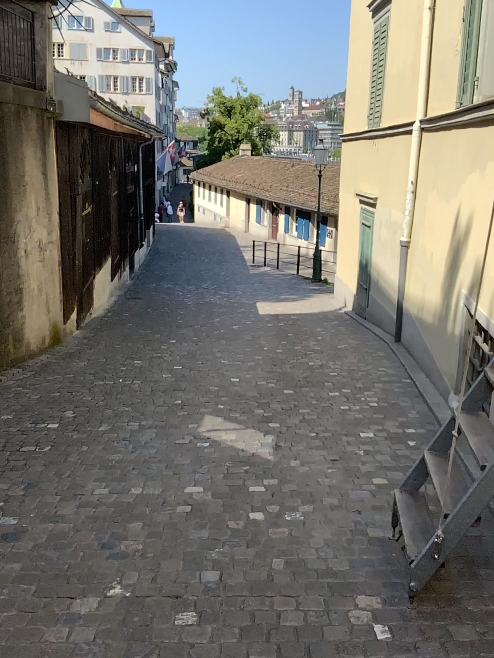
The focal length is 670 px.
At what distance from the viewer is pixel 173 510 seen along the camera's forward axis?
3522 mm

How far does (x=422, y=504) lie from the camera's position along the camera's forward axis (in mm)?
3103

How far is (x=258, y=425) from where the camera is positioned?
4.97 metres

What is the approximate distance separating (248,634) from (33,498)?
1.72 meters

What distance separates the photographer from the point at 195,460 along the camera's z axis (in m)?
4.27

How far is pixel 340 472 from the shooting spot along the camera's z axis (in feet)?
13.2

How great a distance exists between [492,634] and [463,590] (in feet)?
0.95

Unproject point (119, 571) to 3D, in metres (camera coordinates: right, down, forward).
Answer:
(-0.54, 1.03, 2.91)

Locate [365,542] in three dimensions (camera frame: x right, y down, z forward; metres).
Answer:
(0.55, 0.99, 3.15)

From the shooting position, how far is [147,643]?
94.7 inches

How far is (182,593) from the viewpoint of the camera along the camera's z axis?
2.73 m

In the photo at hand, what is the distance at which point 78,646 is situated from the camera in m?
2.39

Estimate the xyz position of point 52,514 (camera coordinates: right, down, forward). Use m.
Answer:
(-0.99, 0.94, 3.50)

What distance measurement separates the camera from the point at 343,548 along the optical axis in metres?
3.09
